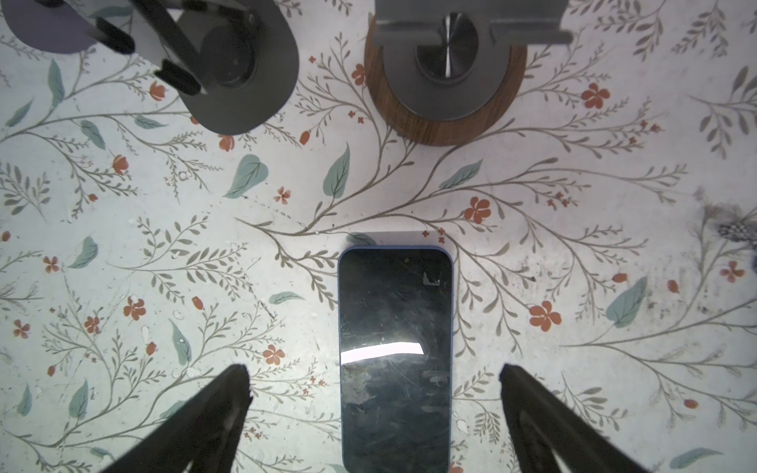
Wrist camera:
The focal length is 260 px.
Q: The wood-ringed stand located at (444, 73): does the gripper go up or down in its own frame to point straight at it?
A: up
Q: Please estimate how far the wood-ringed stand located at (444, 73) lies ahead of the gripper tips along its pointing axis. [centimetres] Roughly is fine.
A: 11 cm
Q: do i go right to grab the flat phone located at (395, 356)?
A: yep
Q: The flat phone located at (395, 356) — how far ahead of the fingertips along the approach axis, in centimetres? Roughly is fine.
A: 6 cm
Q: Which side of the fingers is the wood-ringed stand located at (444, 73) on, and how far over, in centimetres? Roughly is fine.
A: right by 4 cm
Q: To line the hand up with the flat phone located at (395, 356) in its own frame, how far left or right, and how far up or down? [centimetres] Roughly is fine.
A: right by 1 cm and down by 5 cm
